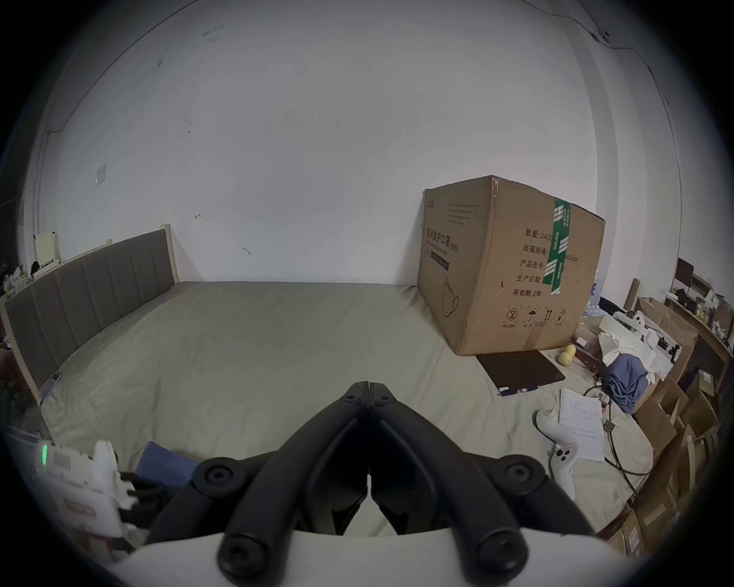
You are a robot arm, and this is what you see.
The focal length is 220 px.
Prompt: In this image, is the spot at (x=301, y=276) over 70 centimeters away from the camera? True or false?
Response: True.

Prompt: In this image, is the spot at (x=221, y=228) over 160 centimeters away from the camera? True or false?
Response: False.

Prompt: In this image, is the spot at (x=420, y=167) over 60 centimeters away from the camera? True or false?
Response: True.

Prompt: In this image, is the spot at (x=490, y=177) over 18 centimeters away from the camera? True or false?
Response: True.

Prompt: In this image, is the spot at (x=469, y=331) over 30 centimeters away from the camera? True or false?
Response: True.

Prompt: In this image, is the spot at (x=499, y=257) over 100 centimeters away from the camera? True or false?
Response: False.

